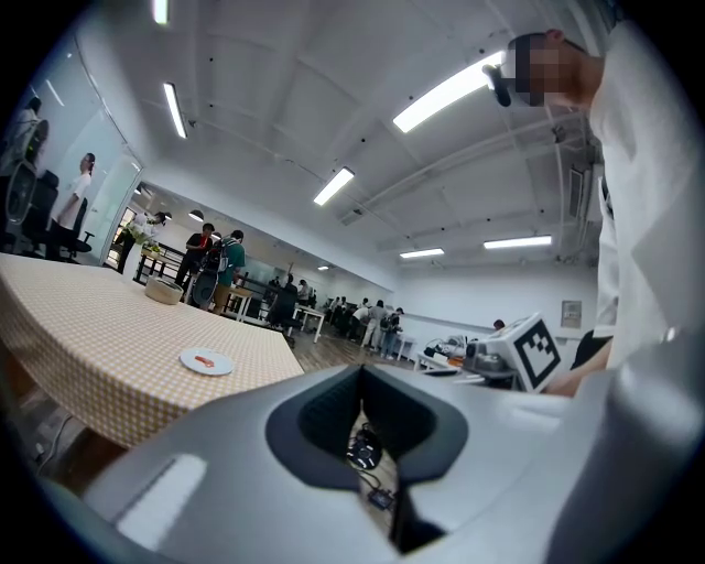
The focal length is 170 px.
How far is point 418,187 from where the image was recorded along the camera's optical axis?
270.8 centimetres

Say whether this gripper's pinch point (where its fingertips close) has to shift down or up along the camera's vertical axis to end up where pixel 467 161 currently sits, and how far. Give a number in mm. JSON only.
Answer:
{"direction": "up", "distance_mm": 1879}

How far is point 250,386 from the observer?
34.3cm

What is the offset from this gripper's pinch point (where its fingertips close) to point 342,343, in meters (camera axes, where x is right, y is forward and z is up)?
(-0.423, 4.640, -1.761)

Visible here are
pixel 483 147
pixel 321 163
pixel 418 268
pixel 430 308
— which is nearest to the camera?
pixel 483 147

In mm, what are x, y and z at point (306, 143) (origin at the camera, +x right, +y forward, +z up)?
(-925, 2525, 2607)

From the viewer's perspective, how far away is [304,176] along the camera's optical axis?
3332 millimetres

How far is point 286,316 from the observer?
3.212m

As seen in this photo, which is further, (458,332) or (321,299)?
(321,299)

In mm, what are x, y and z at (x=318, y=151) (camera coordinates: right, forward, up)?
(-705, 2644, 2489)

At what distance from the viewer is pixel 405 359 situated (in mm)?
4659

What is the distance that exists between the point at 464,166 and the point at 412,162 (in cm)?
85.1

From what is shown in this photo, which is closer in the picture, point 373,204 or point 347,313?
point 373,204

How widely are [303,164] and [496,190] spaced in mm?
3713

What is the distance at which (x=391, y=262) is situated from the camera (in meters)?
5.727

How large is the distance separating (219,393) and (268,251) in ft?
20.135

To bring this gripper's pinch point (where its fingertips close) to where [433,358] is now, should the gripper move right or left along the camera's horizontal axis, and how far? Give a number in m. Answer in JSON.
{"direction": "right", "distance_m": 0.846}

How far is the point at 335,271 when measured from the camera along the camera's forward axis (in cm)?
602.3

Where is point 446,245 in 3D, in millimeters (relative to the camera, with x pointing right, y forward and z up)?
(2363, 3975, 969)

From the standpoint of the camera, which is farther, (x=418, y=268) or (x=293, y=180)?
(x=418, y=268)

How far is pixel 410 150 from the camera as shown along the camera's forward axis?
2.160 m

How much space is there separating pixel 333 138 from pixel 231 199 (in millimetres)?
2558

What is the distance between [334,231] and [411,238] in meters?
2.121

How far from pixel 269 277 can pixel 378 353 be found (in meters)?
4.818

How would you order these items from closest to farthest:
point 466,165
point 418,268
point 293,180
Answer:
point 466,165 < point 293,180 < point 418,268

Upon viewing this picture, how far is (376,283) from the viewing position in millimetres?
5321

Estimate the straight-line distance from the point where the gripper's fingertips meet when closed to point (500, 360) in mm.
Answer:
133
